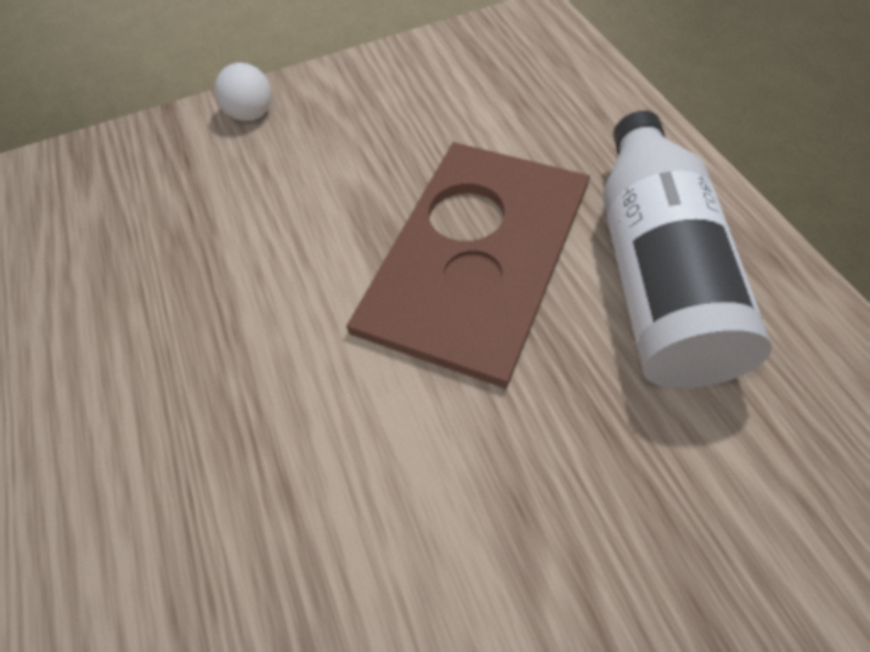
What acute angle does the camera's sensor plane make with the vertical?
roughly 58 degrees
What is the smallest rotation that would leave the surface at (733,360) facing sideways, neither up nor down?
roughly 0 degrees
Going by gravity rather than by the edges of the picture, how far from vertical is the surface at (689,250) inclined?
roughly 80 degrees
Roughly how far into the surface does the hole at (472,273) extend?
roughly 0.004 m
